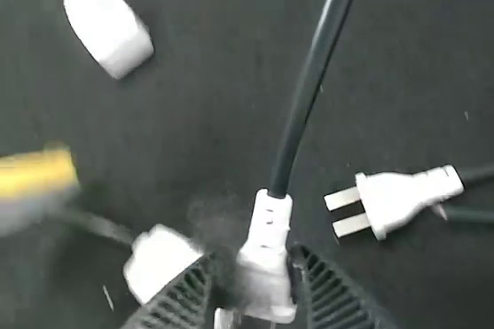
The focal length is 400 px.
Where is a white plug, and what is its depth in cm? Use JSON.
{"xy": [391, 196], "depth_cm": 16.4}
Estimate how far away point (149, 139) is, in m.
0.200
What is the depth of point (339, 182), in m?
0.174
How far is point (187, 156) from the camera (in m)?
0.193
